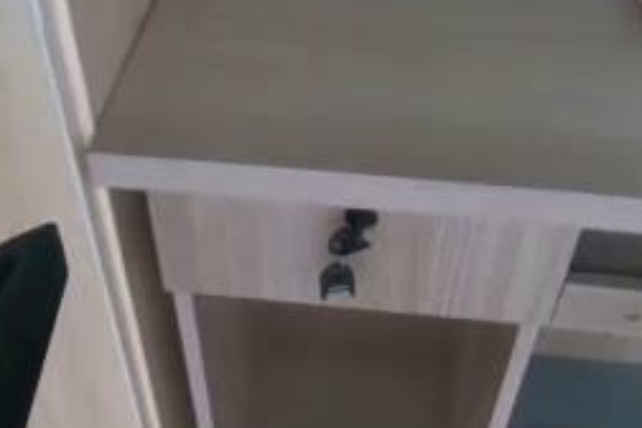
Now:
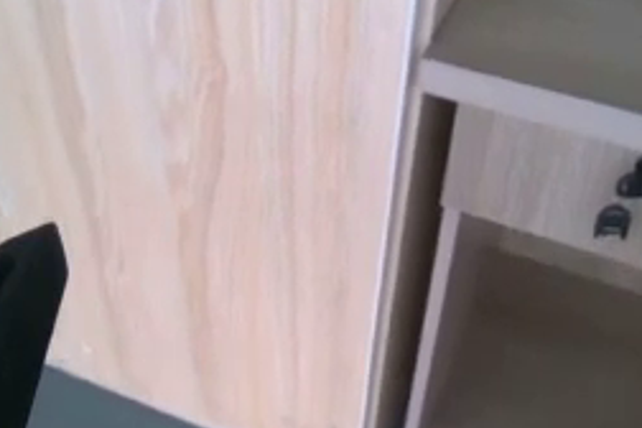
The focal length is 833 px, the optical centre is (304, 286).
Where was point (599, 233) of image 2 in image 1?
[327, 292]
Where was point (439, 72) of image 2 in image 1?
[112, 164]
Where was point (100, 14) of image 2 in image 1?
out of view
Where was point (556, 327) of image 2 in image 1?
[348, 345]
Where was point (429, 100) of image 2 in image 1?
[116, 193]
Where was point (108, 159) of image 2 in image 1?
out of view
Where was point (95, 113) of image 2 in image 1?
out of view
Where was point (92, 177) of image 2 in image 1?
out of view
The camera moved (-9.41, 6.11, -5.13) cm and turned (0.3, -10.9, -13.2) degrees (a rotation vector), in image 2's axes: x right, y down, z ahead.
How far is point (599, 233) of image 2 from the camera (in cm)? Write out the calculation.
In image 1: (327, 292)
Lens distortion: small
Without the rotation = (327, 292) rotated by (-0.3, 10.9, 13.2) degrees = (484, 320)
Disparity in x = 484 - 599 = -115 px
Pixels from centre = 484 - 304 = 180 px
Depth = (focal length × move right - pixels from centre × move ahead) / disparity = (833 × (-9.41) - 180 × (-5.13)) / (-115) = (-7838.53 - (-923.4)) / (-115) = -6915.13 / (-115) = 60.1 cm
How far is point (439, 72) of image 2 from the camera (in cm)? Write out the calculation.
In image 1: (112, 164)
Lens distortion: small
Without the rotation = (112, 164) rotated by (-0.3, 10.9, 13.2) degrees = (304, 149)
Disparity in x = 304 - 439 = -135 px
Pixels from centre = 304 - 304 = 0 px
Depth = (focal length × move right - pixels from centre × move ahead) / disparity = (833 × (-9.41) - 0 × (-5.13)) / (-135) = (-7838.53 - 0) / (-135) = -7838.53 / (-135) = 58.1 cm
